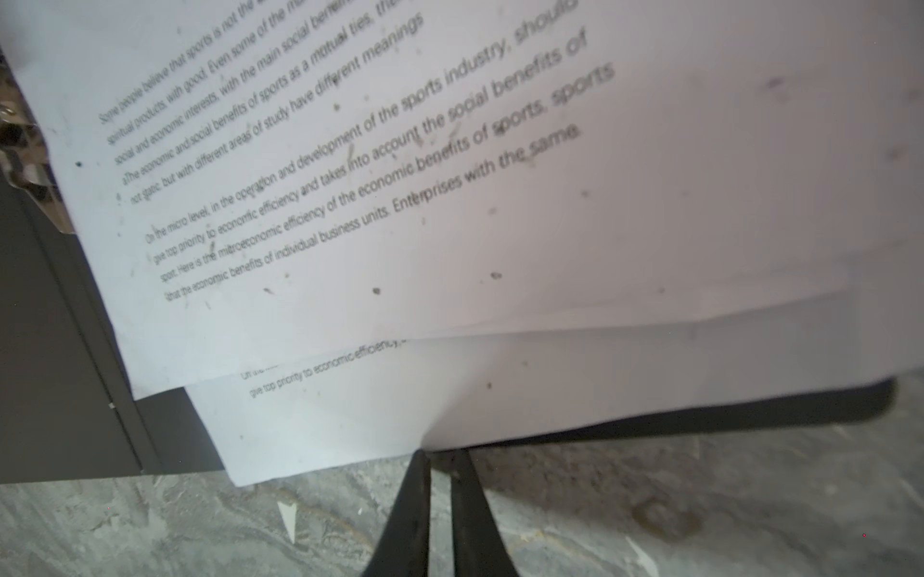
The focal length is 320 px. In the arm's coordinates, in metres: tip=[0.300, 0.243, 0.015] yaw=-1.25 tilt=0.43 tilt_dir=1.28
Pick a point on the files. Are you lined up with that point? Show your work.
Files: at (450, 200)
Where the gripper would land: (441, 459)
Offset right in the picture ≈ 0.004 m
Offset up in the picture ≈ 0.071 m
Picture right, in the arm's axes = (cos(yaw), sin(yaw)) = (cos(-1.25), sin(-1.25)) = (0.315, -0.949)
Picture up, in the arm's axes = (-sin(yaw), cos(yaw)) = (0.949, 0.315)
Move = offset right * picture right + offset up * picture up = 0.004 * (0.315, -0.949) + 0.071 * (0.949, 0.315) = (0.069, 0.019) m
Target = tip + move = (0.300, 0.243) + (0.069, 0.019) = (0.369, 0.262) m
Length of the move = sqrt(0.069^2 + 0.019^2) = 0.072 m
Lined up (within 0.02 m)? 0.072 >= 0.02, so no
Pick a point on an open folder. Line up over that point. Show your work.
Open folder: at (60, 350)
Where the gripper would land: (441, 459)
Offset right in the picture ≈ -0.195 m
Offset up in the picture ≈ 0.005 m
Picture right, in the arm's axes = (cos(yaw), sin(yaw)) = (cos(-1.25), sin(-1.25)) = (0.315, -0.949)
Picture up, in the arm's axes = (-sin(yaw), cos(yaw)) = (0.949, 0.315)
Move = offset right * picture right + offset up * picture up = -0.195 * (0.315, -0.949) + 0.005 * (0.949, 0.315) = (-0.057, 0.187) m
Target = tip + move = (0.300, 0.243) + (-0.057, 0.187) = (0.243, 0.430) m
Length of the move = sqrt((-0.057)^2 + 0.187^2) = 0.195 m
Already lined up (within 0.02 m)? 0.195 >= 0.02, so no
